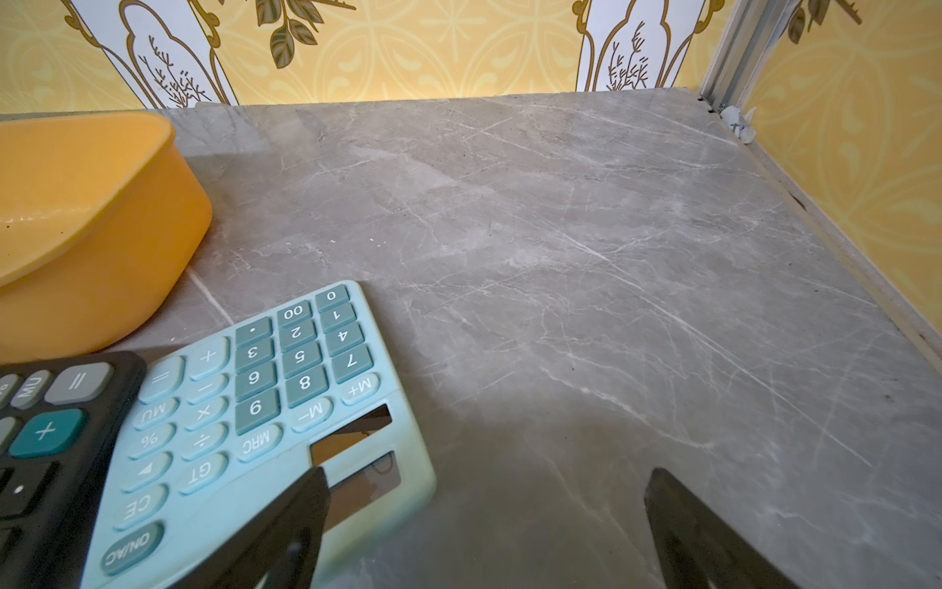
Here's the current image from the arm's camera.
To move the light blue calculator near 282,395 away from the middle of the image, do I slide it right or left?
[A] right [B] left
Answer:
B
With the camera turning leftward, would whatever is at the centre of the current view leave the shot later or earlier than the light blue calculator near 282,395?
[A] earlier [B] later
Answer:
A
